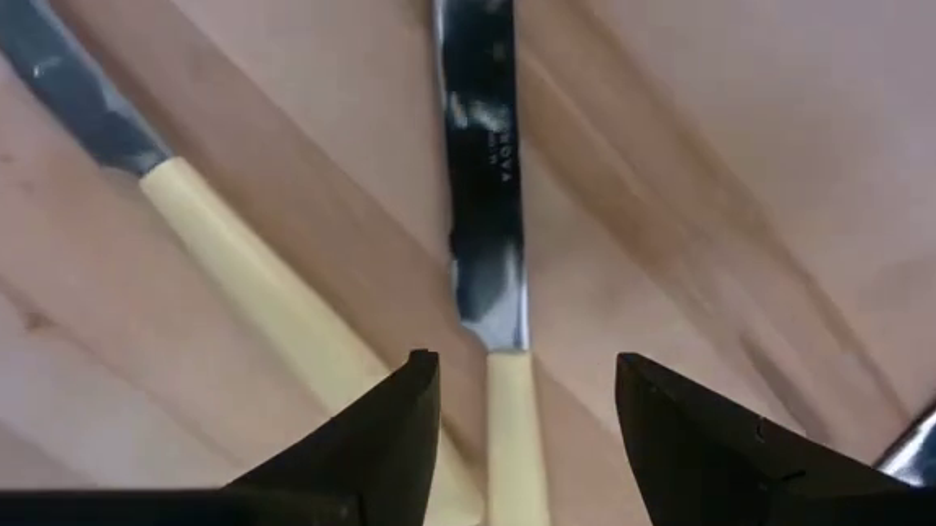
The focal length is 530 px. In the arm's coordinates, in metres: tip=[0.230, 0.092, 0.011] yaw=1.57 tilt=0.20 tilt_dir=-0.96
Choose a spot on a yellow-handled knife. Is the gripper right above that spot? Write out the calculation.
Yellow-handled knife: at (497, 341)
Where the gripper would land: (547, 331)
Offset right in the image ~ -0.011 m
Offset up in the image ~ -0.001 m
Image right, in the arm's axes = (cos(yaw), sin(yaw)) = (cos(1.57), sin(1.57)) = (0.001, 1.000)
Image up, in the arm's axes = (-sin(yaw), cos(yaw)) = (-1.000, 0.001)
Move = offset right * image right + offset up * image up = -0.011 * (0.001, 1.000) + (-0.001) * (-1.000, 0.001) = (0.001, -0.011) m
New position = tip + move = (0.230, 0.092) + (0.001, -0.011) = (0.231, 0.081) m
Length of the move = sqrt(0.001**2 + (-0.011)**2) = 0.011 m
Lined up (within 0.02 m)? 0.011 < 0.02, so yes
